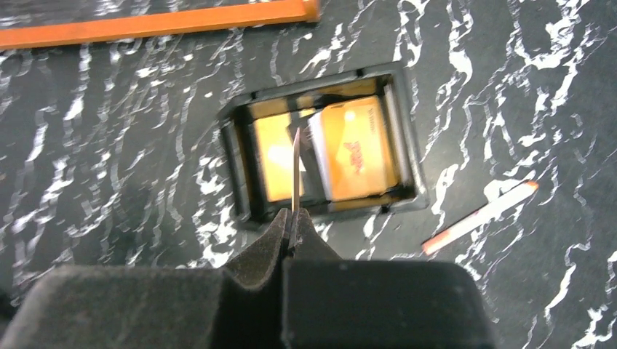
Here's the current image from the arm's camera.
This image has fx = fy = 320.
**Nudging the tray at (407, 142) so it sits nearer the image's vertical centre line means moving it which way, left or right?**
left

**If this photo were printed and then turned round through a full circle, which side would the tray at (407, 142) be on, left or right?**
right

